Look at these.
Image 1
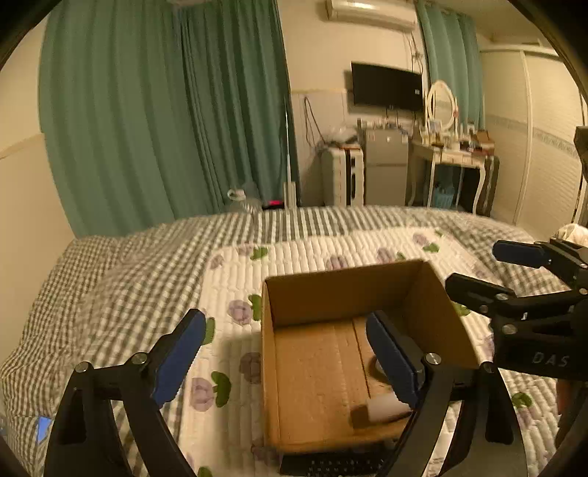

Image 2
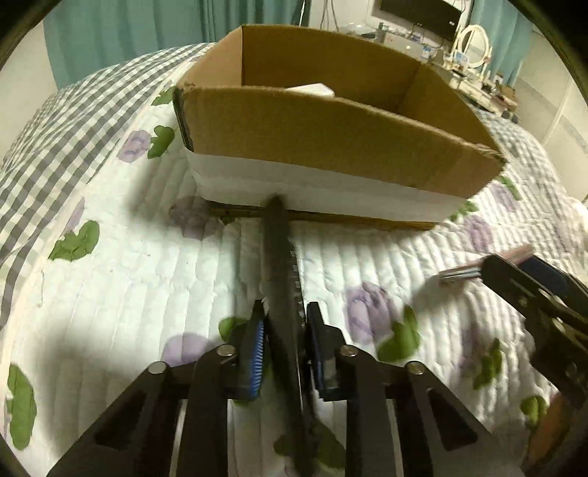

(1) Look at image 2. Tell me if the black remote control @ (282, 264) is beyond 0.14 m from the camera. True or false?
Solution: false
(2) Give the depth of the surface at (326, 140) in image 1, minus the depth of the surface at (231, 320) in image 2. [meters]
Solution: 1.76 m
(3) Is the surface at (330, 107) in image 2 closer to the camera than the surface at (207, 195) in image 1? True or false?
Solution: true
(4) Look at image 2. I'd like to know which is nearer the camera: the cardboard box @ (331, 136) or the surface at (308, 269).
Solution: the cardboard box @ (331, 136)
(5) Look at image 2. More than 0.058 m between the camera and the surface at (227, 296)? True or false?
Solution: true
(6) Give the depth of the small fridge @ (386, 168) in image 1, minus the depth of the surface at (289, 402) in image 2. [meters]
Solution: 1.59 m
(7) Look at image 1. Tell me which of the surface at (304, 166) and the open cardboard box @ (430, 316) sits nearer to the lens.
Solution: the open cardboard box @ (430, 316)
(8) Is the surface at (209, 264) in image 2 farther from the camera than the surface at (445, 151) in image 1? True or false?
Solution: false
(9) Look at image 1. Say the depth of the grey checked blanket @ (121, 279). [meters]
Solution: 0.33 m
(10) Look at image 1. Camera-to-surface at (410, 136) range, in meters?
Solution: 1.76 m
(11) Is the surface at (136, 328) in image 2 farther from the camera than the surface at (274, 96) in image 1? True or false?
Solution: false
